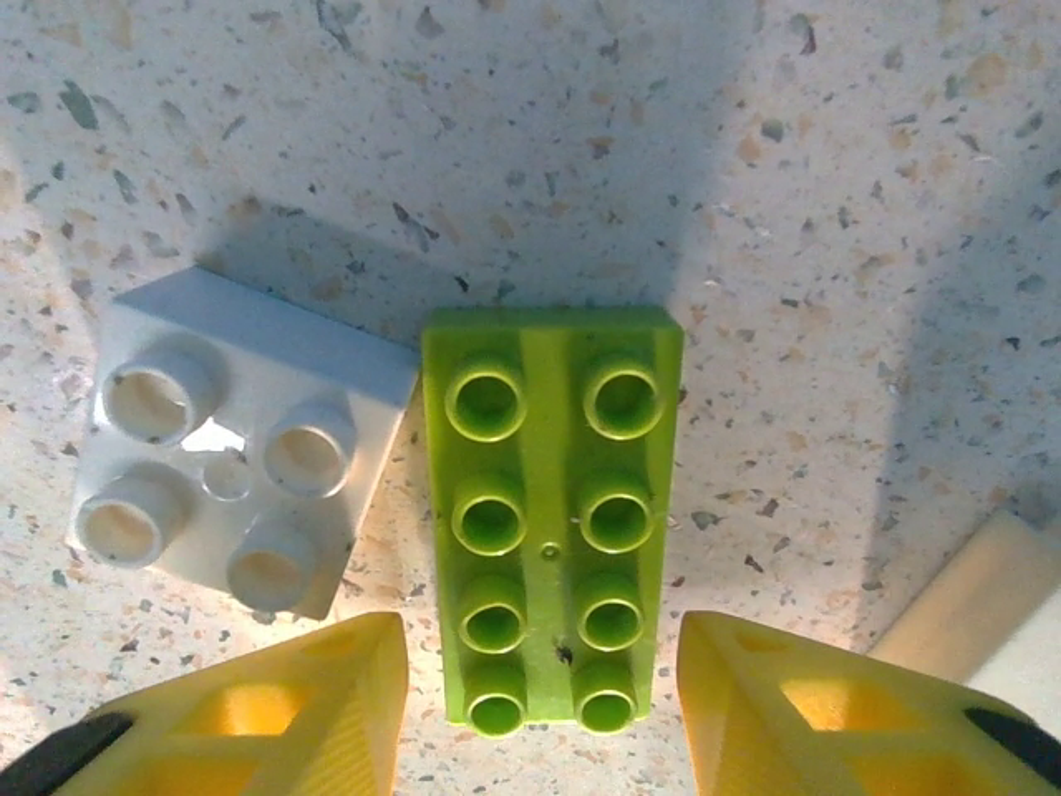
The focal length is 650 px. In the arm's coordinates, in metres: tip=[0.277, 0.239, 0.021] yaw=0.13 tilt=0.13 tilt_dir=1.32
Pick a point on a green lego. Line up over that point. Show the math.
Green lego: at (549, 514)
Spot straight below the gripper: (542, 645)
Error right in the image: about 0.001 m
Error up in the image: about 0.022 m
Image right, in the arm's axes = (cos(yaw), sin(yaw)) = (cos(0.13), sin(0.13)) = (0.992, 0.130)
Image up, in the arm's axes = (-sin(yaw), cos(yaw)) = (-0.130, 0.992)
Move = error right * image right + error up * image up = 0.001 * (0.992, 0.130) + 0.022 * (-0.130, 0.992) = (-0.002, 0.022) m
Goal = tip + move = (0.277, 0.239) + (-0.002, 0.022) = (0.275, 0.261) m
Length of the move = sqrt((-0.002)^2 + 0.022^2) = 0.022 m
Lined up before the move (within 0.02 m)? 0.022 >= 0.02, so no
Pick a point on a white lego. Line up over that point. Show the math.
White lego: at (232, 448)
Spot straight below the gripper: (542, 645)
Error right in the image: about -0.034 m
Error up in the image: about 0.036 m
Image right, in the arm's axes = (cos(yaw), sin(yaw)) = (cos(0.13), sin(0.13)) = (0.992, 0.130)
Image up, in the arm's axes = (-sin(yaw), cos(yaw)) = (-0.130, 0.992)
Move = error right * image right + error up * image up = -0.034 * (0.992, 0.130) + 0.036 * (-0.130, 0.992) = (-0.038, 0.031) m
Goal = tip + move = (0.277, 0.239) + (-0.038, 0.031) = (0.239, 0.270) m
Length of the move = sqrt((-0.038)^2 + 0.031^2) = 0.049 m
Lined up before the move (within 0.02 m)? 0.049 >= 0.02, so no
